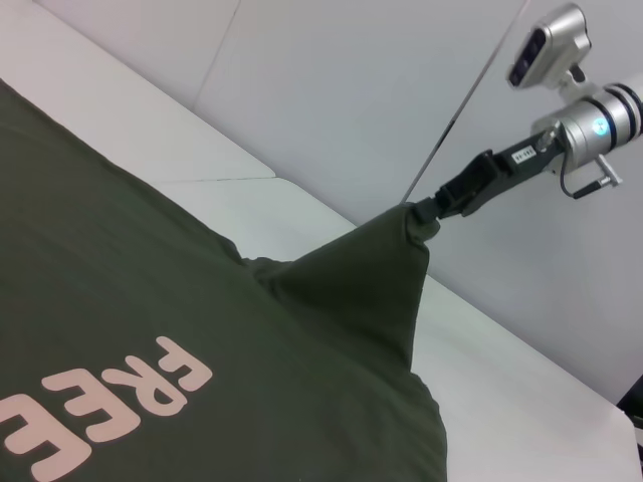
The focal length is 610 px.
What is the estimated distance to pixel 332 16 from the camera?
880 millimetres

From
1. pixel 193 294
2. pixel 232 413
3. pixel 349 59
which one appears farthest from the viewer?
pixel 349 59

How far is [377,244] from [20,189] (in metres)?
0.30

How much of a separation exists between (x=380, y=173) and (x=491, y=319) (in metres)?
0.26

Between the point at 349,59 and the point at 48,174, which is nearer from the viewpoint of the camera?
the point at 48,174

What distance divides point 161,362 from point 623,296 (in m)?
0.62

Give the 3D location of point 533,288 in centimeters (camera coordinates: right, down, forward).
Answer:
(29.2, 5.9, 82.2)

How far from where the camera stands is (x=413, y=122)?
2.800 ft

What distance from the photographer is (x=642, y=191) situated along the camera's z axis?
75.5cm

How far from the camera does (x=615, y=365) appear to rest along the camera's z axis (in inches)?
31.36

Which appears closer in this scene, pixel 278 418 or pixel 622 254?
pixel 278 418

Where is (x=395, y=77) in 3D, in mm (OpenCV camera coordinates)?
(112, -232, 855)

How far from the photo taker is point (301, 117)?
92.1 centimetres

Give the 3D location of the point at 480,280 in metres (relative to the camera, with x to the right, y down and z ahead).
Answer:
(0.229, 0.050, 0.848)

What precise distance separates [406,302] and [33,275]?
302 millimetres

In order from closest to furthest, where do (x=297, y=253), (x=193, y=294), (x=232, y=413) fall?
1. (x=232, y=413)
2. (x=193, y=294)
3. (x=297, y=253)

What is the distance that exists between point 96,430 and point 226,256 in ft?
0.89

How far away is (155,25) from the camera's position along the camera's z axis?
1002mm

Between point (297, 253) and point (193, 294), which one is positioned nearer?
point (193, 294)

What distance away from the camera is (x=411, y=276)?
1.768ft

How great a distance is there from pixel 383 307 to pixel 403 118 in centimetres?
39.1

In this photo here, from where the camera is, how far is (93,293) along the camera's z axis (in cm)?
42.6

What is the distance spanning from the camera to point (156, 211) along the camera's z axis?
1.948 feet
